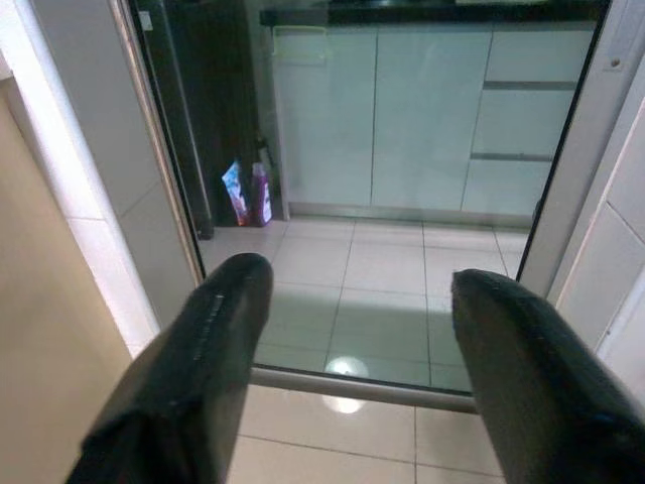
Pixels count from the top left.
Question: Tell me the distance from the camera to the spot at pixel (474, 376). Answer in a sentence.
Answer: Measured from the camera, the spot at pixel (474, 376) is 86mm away.

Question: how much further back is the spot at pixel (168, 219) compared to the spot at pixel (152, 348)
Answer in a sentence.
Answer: The range offset of the spot at pixel (168, 219) beyond the spot at pixel (152, 348) is 677mm.

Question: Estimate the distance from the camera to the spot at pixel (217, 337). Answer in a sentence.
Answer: The camera sees the spot at pixel (217, 337) at a depth of 66mm.

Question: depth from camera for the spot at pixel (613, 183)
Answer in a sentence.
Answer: In this image, the depth of the spot at pixel (613, 183) is roughly 499mm.

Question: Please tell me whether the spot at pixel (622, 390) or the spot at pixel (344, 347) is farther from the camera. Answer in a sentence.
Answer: Depth comparison of the spot at pixel (622, 390) and the spot at pixel (344, 347): the farther is the spot at pixel (344, 347).

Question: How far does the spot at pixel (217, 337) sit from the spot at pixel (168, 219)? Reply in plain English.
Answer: Straight-line distance, the spot at pixel (168, 219) to the spot at pixel (217, 337): 729mm.

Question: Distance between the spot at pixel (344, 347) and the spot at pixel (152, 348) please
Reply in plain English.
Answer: Straight-line distance, the spot at pixel (344, 347) to the spot at pixel (152, 348): 1100mm.

